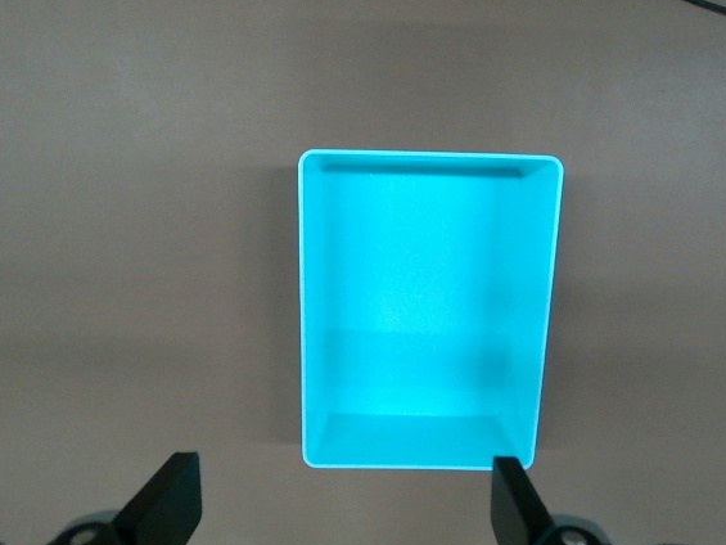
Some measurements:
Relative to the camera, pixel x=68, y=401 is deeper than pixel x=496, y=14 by 9.4 cm.
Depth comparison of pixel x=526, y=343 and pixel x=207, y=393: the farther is pixel x=207, y=393.
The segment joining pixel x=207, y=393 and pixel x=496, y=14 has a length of 52.7 cm.
